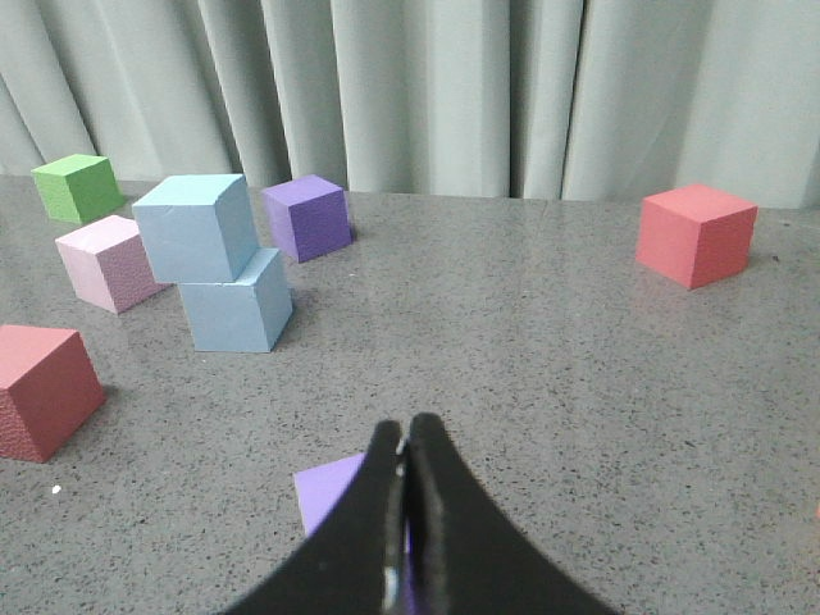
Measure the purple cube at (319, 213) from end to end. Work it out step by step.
Actual span ≈ 8.0 cm
Edge pixels: (270, 229), (346, 205)
Apparent span = √((346 − 270)² + (229 − 205)²) = 80 px
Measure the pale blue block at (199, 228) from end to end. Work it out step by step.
Actual span ≈ 8.0 cm
Edge pixels: (139, 231), (253, 226)
Apparent span = √((253 − 139)² + (231 − 226)²) = 114 px
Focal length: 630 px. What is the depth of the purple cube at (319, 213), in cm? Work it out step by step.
Distance = focal length × actual span / apparent span = 630 × 8.0 / 80 = 63.0 cm
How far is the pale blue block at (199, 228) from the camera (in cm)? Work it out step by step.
Distance = focal length × actual span / apparent span = 630 × 8.0 / 114 = 44.2 cm
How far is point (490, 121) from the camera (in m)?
0.676
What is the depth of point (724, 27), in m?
0.594
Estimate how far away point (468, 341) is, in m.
0.475
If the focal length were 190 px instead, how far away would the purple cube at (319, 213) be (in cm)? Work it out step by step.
Distance = focal length × actual span / apparent span = 190 × 8.0 / 80 = 19.0 cm
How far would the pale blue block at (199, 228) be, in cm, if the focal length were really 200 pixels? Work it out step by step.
Distance = focal length × actual span / apparent span = 200 × 8.0 / 114 = 14.0 cm
